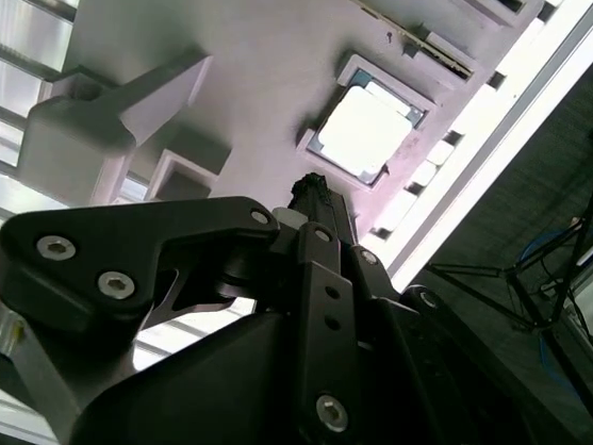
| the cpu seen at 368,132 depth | 24.3 centimeters |
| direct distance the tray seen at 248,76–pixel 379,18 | 7.8 centimeters |
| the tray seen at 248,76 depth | 24.6 centimeters |
